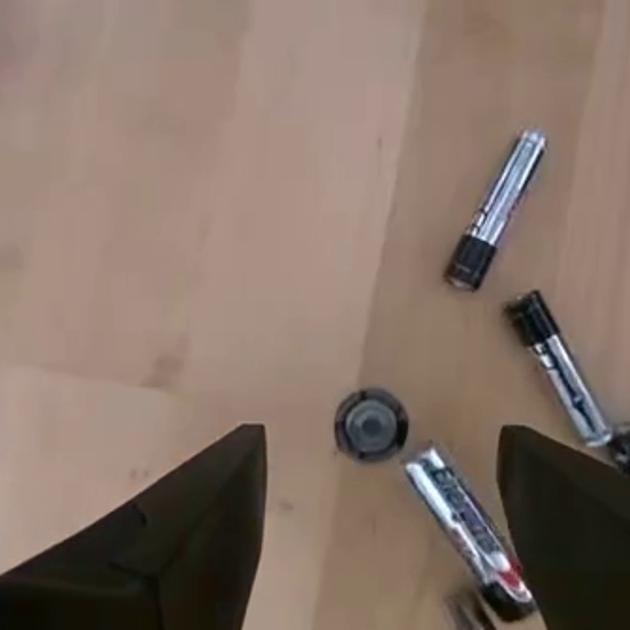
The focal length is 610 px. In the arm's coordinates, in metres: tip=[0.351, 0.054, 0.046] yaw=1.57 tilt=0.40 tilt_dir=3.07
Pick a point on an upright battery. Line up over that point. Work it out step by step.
Upright battery: at (373, 424)
Where the gripper would land: (378, 430)
Gap right in the image ≈ -0.002 m
Gap up in the image ≈ 0.002 m
Image right, in the arm's axes = (cos(yaw), sin(yaw)) = (cos(1.57), sin(1.57)) = (0.001, 1.000)
Image up, in the arm's axes = (-sin(yaw), cos(yaw)) = (-1.000, 0.001)
Move = gap right * image right + gap up * image up = -0.002 * (0.001, 1.000) + 0.002 * (-1.000, 0.001) = (-0.002, -0.002) m
Target = tip + move = (0.351, 0.054) + (-0.002, -0.002) = (0.349, 0.052) m
Distance to move = sqrt((-0.002)^2 + (-0.002)^2) = 0.003 m
Lined up before the move (within 0.02 m)? 0.003 < 0.02, so yes
